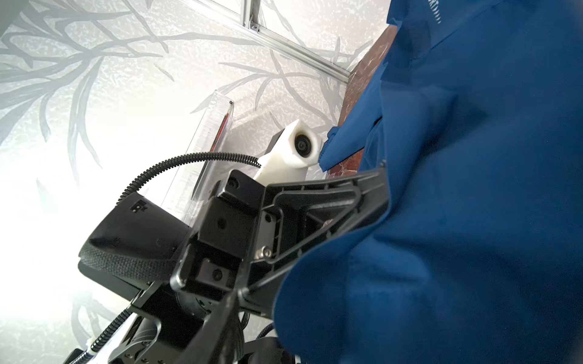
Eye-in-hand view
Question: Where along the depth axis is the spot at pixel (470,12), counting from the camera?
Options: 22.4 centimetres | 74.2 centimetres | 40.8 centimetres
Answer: 22.4 centimetres

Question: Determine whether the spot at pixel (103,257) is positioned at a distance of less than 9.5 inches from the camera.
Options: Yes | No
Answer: Yes

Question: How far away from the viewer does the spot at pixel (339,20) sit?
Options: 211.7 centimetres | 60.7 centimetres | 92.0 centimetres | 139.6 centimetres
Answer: 60.7 centimetres

